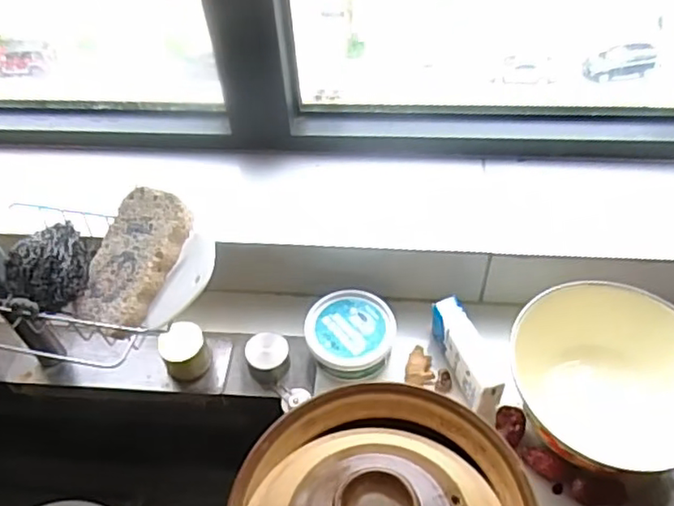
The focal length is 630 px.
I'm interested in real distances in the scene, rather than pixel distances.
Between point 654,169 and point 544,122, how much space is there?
127mm

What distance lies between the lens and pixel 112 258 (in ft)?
1.64

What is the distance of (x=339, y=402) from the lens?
0.44m

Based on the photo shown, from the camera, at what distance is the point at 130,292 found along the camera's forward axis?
1.552 feet

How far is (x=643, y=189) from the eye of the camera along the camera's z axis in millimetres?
674

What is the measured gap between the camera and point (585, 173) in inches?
27.09

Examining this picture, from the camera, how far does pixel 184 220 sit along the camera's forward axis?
484 millimetres

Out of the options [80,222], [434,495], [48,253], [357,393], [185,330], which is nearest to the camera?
[434,495]

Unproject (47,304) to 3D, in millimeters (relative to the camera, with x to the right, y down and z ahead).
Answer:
(-223, 40, 482)

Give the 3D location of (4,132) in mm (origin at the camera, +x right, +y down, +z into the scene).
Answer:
(-396, -143, 748)

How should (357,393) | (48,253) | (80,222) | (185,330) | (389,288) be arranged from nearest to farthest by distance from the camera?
(357,393)
(48,253)
(80,222)
(185,330)
(389,288)

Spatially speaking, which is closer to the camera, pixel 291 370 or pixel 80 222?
pixel 80 222

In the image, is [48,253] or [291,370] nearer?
[48,253]

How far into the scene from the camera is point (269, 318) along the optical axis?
2.362 ft

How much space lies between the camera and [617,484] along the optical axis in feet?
1.74

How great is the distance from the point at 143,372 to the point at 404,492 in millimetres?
368

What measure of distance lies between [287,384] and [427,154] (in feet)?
0.99

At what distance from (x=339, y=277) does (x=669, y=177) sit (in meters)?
0.37

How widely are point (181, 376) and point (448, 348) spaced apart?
267 mm

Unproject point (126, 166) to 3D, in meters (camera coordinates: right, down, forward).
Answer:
(-0.252, -0.103, 0.752)

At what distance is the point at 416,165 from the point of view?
700 mm

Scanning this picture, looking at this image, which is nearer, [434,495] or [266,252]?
[434,495]

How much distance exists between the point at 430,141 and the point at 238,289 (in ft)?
0.93
